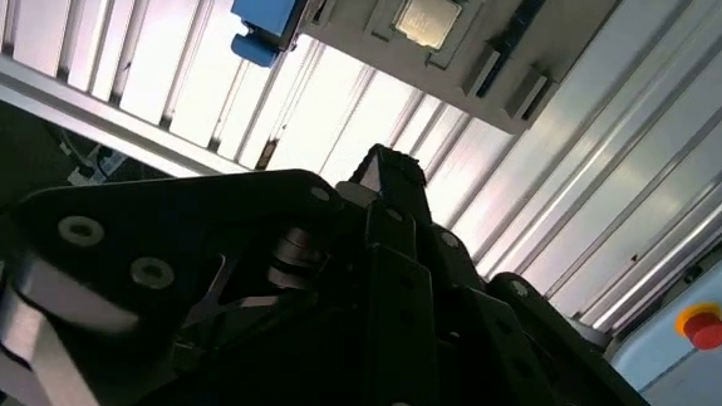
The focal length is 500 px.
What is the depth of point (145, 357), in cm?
7.2
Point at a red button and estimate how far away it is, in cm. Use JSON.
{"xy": [706, 329], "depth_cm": 38.7}
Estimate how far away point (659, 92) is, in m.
0.35
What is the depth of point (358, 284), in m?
0.09
